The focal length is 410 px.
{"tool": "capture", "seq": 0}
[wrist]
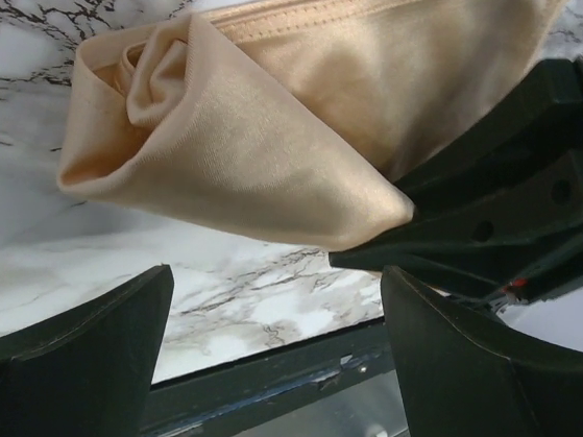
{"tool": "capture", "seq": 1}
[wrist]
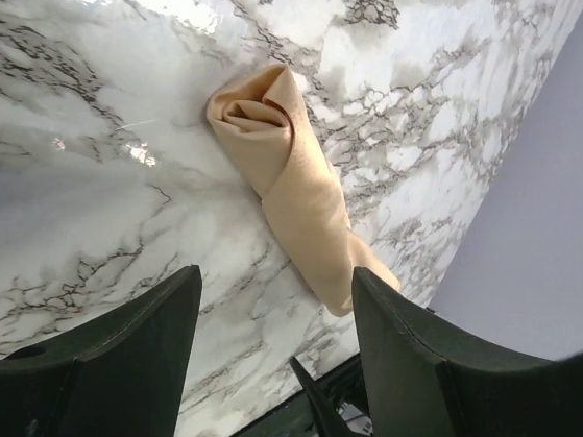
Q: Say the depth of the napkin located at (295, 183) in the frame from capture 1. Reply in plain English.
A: The estimated depth of the napkin located at (295, 183) in the frame from capture 1 from the camera is 21.4 cm.
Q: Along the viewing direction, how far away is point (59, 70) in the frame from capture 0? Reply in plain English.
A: From the lens, point (59, 70) in the frame from capture 0 is about 11.0 cm away.
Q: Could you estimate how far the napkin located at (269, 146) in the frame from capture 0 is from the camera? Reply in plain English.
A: From where the picture was taken, the napkin located at (269, 146) in the frame from capture 0 is about 11.9 cm away.
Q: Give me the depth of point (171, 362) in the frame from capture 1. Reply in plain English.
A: Point (171, 362) in the frame from capture 1 appears at a camera distance of 11.3 cm.
